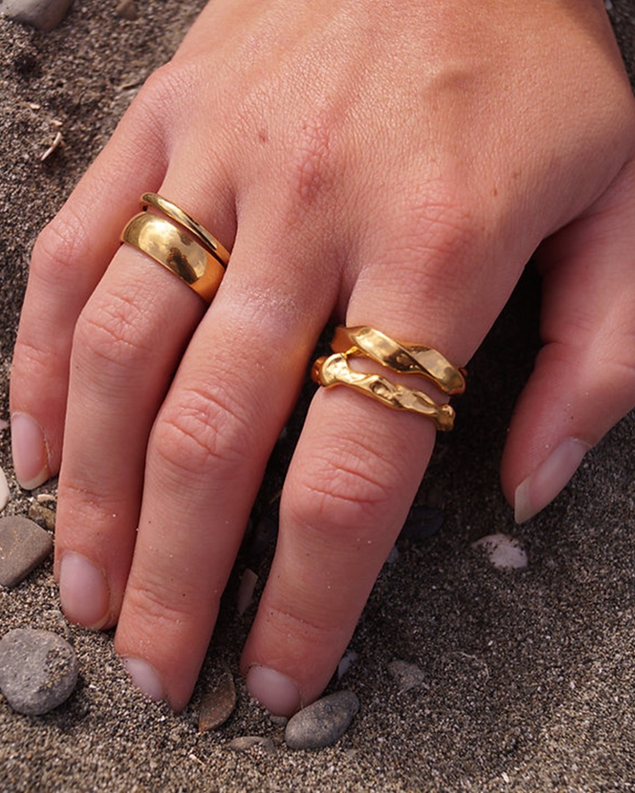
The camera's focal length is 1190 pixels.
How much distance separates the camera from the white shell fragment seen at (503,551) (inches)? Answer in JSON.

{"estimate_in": 7.5}

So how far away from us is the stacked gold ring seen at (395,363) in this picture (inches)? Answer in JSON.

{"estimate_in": 6.4}

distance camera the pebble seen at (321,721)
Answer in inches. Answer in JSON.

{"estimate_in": 6.7}

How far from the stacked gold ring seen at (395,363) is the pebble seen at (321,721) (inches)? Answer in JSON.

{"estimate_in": 2.1}

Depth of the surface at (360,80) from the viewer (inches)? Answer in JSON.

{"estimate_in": 7.0}

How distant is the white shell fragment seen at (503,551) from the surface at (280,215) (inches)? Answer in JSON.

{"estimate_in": 2.5}

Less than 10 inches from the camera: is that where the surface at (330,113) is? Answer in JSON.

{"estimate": true}

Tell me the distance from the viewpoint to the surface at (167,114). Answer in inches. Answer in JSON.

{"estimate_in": 7.3}

